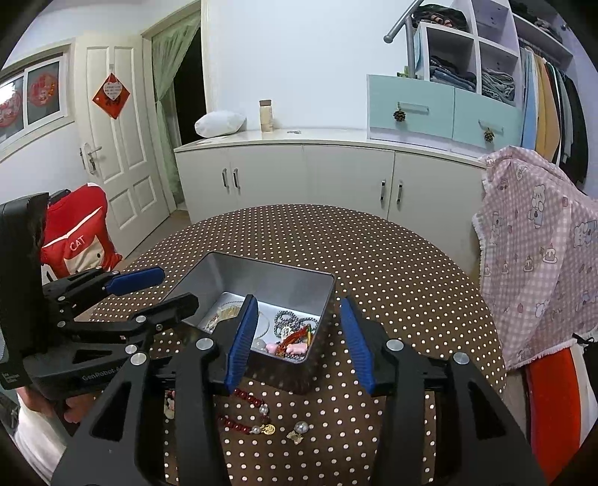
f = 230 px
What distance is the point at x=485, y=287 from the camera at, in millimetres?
703 millimetres

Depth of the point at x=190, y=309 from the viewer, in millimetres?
148 millimetres

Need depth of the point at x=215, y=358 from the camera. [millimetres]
70 millimetres

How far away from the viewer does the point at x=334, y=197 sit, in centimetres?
96.3 centimetres

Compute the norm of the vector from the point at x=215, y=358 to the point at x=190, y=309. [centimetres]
9.1 centimetres

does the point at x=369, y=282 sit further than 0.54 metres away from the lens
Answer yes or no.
no

